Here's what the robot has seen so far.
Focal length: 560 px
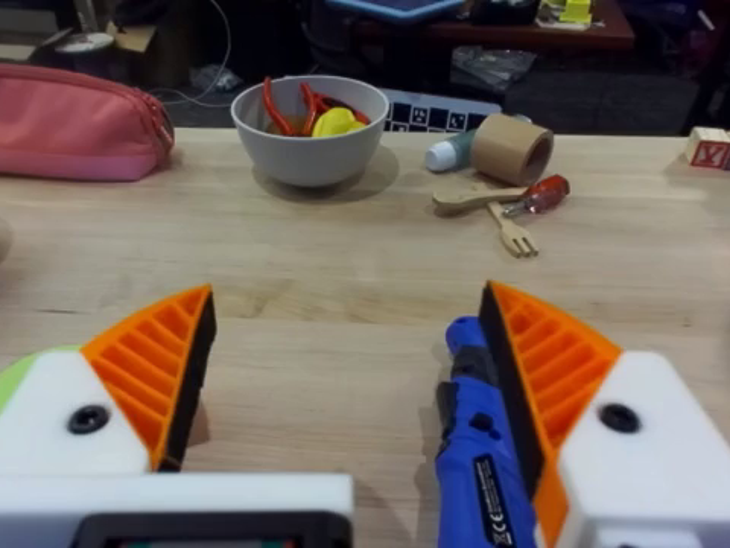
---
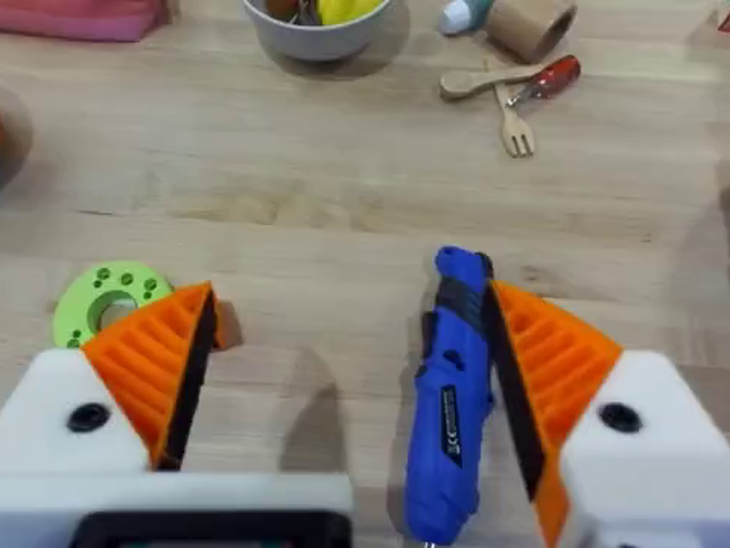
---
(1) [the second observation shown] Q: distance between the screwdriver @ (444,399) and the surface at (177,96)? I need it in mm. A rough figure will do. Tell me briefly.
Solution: Straight line: 360 mm.
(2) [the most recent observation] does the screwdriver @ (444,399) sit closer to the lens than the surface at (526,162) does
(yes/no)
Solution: yes
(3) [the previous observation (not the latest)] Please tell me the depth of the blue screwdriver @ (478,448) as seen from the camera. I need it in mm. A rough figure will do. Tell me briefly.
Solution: Depth: 277 mm.
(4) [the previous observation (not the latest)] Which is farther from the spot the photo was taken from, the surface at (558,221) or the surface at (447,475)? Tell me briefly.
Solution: The surface at (558,221), by depth.
